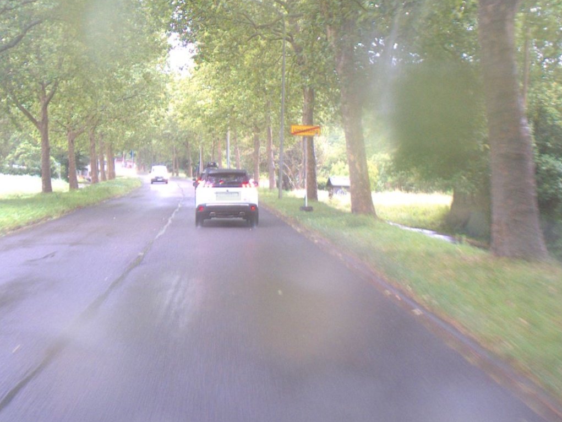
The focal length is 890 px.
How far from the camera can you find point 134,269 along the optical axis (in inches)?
553

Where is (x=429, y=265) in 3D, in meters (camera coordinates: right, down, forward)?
(2.13, 0.75, 12.95)

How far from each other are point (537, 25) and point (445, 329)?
1320 cm

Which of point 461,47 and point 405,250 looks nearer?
point 405,250

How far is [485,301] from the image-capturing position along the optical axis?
9.63 metres

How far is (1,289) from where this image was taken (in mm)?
11358

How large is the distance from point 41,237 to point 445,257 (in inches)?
405

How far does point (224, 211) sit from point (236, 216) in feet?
1.80

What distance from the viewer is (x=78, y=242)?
19.3 metres

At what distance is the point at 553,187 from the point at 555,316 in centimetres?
1947

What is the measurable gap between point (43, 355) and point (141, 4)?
87.7ft

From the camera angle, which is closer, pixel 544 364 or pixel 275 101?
pixel 544 364

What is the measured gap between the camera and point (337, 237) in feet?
59.7

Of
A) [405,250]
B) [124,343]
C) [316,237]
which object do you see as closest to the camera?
[124,343]

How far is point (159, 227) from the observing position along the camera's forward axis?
23799mm

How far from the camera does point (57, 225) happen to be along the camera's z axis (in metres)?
24.8

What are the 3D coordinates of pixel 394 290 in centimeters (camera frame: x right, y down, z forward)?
(149, 98, 1171)

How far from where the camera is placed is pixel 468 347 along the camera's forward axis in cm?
804

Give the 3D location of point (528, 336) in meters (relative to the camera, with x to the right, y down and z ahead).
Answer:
(2.08, 1.01, 7.61)

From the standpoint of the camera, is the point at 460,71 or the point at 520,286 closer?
the point at 520,286

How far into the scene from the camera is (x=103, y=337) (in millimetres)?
8239

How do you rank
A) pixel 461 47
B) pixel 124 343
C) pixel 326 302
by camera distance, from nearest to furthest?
pixel 124 343
pixel 326 302
pixel 461 47

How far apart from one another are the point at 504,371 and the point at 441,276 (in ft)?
15.6
